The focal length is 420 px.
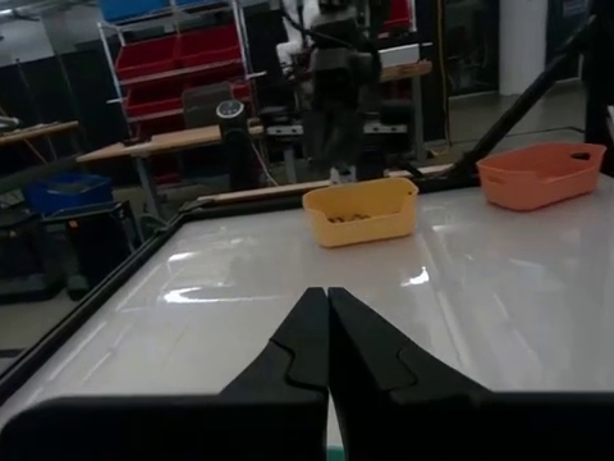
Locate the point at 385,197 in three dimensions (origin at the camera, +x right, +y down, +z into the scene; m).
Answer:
(0.116, -0.048, 0.624)

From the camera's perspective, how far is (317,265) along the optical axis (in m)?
0.53

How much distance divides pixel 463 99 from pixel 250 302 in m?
4.74

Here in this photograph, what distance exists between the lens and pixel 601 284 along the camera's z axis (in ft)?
1.30

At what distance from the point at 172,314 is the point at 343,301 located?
16.53 inches

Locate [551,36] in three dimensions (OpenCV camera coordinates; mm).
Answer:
(2466, -1954, 4271)

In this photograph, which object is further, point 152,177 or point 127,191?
point 127,191

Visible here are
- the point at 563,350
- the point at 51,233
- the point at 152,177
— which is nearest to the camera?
the point at 563,350

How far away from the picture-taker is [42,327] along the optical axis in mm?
2216

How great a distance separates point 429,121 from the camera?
3.78 meters

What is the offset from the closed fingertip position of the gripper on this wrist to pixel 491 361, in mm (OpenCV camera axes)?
(138, 82, 217)

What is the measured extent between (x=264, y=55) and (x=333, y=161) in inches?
136.59

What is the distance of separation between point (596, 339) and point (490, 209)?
30.5cm

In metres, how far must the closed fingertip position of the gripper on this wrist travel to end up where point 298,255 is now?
0.46

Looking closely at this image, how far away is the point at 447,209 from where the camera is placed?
2.097 ft

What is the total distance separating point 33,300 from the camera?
2.58 metres

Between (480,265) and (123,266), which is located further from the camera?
(123,266)

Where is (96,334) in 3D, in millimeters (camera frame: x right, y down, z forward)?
(-237, 118, 453)

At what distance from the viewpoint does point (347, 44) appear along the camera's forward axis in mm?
503

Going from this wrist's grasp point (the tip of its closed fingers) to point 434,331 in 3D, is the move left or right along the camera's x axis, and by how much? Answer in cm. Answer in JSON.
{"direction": "right", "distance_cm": 10.8}

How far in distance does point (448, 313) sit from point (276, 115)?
12.10 inches

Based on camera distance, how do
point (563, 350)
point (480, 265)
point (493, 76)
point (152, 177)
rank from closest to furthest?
point (563, 350) → point (480, 265) → point (152, 177) → point (493, 76)

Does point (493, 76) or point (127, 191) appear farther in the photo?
point (493, 76)

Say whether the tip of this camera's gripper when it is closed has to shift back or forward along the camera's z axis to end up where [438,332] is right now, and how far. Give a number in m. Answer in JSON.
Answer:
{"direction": "forward", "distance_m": 0.260}

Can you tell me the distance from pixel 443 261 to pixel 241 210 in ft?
1.36

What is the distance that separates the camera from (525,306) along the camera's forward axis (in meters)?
0.38

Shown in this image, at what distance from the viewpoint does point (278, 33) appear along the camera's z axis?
353.8cm
